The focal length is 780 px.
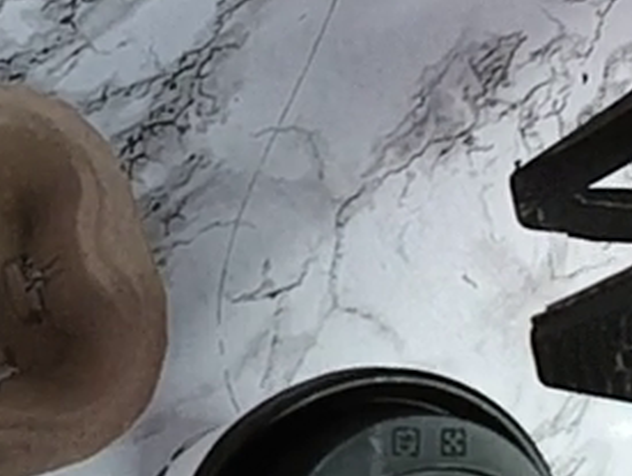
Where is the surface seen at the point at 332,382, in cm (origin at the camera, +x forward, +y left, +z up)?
(14.9, -0.3, -2.8)

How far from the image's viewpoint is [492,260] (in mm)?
303

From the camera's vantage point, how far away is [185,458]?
242 mm

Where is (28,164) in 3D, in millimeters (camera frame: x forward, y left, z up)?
(215, 84, 21)

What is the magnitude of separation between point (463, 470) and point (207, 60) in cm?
18.4

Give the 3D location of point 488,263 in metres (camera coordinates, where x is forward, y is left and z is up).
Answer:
(0.302, -0.068, -0.010)

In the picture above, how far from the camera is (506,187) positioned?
313 mm

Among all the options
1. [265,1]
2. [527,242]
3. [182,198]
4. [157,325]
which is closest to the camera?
[157,325]

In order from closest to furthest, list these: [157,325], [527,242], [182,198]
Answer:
[157,325], [182,198], [527,242]

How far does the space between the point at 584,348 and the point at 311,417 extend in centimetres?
5.2

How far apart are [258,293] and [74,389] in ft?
0.25

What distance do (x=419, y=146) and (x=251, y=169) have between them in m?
0.07

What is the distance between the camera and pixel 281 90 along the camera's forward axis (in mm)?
284

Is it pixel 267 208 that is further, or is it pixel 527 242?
pixel 527 242

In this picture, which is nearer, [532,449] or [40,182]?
[532,449]

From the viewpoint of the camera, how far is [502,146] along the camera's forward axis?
31.8cm

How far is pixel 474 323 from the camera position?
29.4 centimetres

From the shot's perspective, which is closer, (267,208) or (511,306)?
(267,208)

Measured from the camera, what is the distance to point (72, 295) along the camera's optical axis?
215 mm

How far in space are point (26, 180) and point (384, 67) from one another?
0.15 m

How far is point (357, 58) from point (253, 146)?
6.0 cm

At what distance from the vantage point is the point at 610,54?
358 millimetres

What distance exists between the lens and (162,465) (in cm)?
23.8
